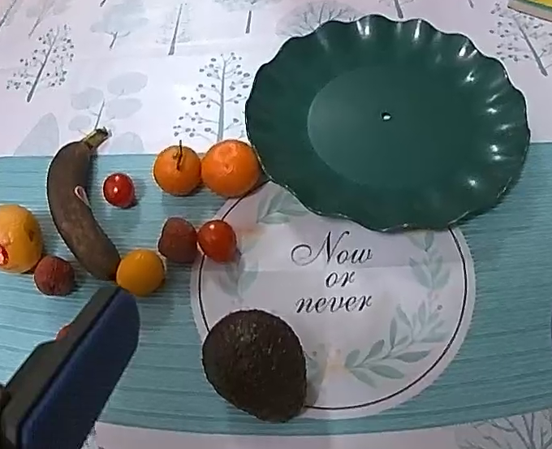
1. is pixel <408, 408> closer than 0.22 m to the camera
no
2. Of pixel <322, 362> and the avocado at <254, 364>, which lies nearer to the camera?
the avocado at <254, 364>
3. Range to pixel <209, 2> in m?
0.542 m
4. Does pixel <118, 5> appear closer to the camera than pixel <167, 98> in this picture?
no
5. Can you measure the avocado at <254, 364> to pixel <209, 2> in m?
0.436 m
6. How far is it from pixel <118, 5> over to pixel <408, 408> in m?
0.547 m
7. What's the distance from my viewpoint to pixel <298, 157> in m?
0.399 m
